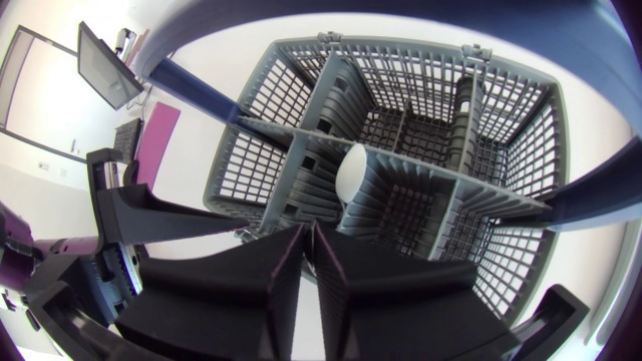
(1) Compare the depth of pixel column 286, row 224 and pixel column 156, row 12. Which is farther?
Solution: Pixel column 156, row 12.
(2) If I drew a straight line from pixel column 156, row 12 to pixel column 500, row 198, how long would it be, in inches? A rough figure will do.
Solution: 73 inches.
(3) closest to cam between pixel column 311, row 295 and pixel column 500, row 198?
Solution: Pixel column 500, row 198.
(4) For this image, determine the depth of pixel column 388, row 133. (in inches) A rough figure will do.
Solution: 8 inches.
